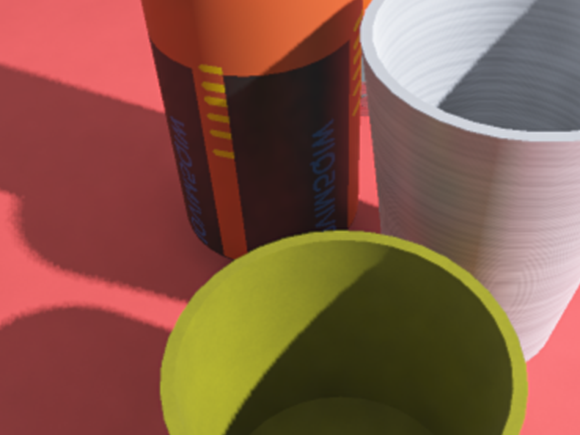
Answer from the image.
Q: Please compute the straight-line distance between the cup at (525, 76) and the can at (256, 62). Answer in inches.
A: 3.2
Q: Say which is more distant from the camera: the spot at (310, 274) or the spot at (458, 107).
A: spot at (458, 107)
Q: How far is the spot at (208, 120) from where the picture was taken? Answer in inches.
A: 9.4
